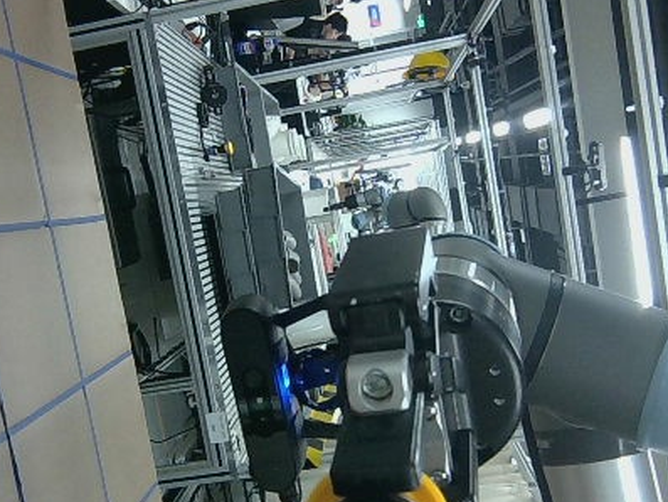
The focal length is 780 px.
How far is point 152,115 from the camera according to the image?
1959 mm

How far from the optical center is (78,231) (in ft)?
3.991

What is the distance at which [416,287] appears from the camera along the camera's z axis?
0.755 feet

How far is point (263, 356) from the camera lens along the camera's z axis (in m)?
0.330

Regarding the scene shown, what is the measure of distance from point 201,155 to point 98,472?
1.263 metres

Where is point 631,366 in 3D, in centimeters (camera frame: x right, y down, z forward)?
(15.5, 6.0, 41.1)

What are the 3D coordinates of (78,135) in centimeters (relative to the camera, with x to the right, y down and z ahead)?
(-42.4, -19.1, 128.8)

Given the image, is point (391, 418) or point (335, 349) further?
point (335, 349)

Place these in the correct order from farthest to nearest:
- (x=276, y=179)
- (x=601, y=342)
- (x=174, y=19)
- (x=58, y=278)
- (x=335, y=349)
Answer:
(x=276, y=179), (x=174, y=19), (x=58, y=278), (x=601, y=342), (x=335, y=349)

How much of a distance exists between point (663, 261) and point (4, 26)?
1.135 m

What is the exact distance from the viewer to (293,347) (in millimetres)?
341

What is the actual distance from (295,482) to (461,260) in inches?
5.48

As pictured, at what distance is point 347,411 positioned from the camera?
22.4 centimetres

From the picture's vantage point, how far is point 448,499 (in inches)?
10.04

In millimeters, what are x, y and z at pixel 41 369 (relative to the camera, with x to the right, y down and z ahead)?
(-386, 156, 1009)

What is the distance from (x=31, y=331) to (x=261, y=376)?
2.500 ft

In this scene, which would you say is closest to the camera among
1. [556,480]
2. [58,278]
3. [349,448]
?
[349,448]

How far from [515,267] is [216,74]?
7.448 ft

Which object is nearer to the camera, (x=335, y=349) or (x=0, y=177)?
(x=335, y=349)

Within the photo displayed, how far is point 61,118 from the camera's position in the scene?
1.226 meters

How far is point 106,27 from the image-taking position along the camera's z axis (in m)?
1.960

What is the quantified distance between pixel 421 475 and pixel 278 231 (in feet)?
6.431

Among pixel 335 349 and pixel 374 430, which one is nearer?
pixel 374 430
